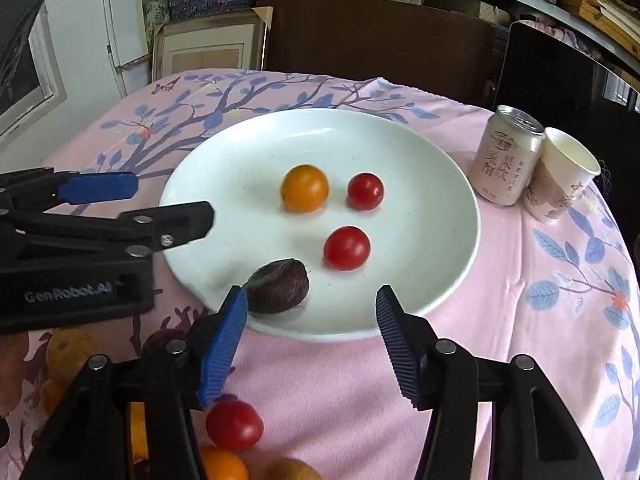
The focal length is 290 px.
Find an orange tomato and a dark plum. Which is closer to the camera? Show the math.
Orange tomato: at (305, 188), depth ≈ 21.3 cm
Dark plum: at (279, 286), depth ≈ 14.6 cm
Compare the depths: 14.6 < 21.3
Closer: dark plum
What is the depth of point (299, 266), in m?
0.16
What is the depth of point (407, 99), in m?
0.40
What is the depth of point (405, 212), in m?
0.23
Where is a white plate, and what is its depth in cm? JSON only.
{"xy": [426, 164], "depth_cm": 25.1}
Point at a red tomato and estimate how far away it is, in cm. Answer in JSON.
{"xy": [234, 424], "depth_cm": 10.9}
